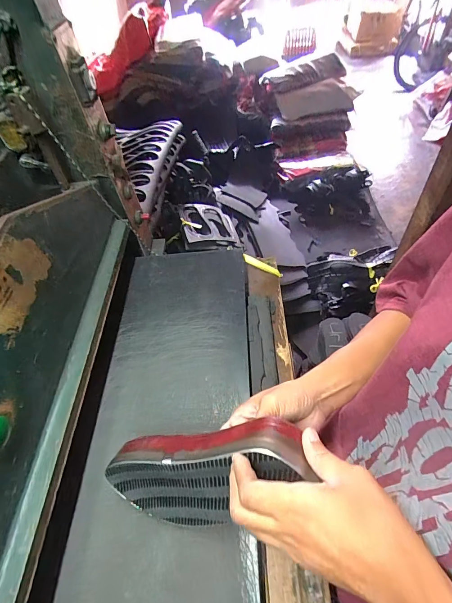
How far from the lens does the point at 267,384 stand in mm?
608

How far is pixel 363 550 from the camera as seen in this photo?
21.3 centimetres

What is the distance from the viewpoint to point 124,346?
63.6cm

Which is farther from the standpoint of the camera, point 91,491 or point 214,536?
point 91,491

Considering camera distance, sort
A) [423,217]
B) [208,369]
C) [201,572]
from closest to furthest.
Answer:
1. [201,572]
2. [208,369]
3. [423,217]

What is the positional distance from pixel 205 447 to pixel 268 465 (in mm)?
72

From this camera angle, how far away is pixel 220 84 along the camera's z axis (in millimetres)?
2448

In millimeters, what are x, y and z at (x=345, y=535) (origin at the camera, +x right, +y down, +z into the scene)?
(82, 160, 219)

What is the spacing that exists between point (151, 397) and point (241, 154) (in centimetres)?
220.6

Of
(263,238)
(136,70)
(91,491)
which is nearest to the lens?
(91,491)

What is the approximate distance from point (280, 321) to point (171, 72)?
2.407 metres

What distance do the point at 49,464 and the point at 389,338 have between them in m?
0.474

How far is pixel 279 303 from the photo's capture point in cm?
74.5

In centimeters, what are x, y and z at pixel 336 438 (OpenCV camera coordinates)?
(15.6, 19.4, 45.3)

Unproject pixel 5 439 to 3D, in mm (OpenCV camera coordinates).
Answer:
(-257, 160, 373)

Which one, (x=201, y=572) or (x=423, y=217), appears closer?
(x=201, y=572)

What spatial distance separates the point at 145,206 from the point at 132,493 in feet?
3.670

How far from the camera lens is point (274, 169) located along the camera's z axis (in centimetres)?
230.8

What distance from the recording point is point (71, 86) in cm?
54.5

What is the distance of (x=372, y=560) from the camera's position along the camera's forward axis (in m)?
0.210

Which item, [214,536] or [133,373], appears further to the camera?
[133,373]

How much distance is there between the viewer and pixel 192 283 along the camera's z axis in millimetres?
737

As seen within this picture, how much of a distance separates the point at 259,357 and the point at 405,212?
82.08 inches
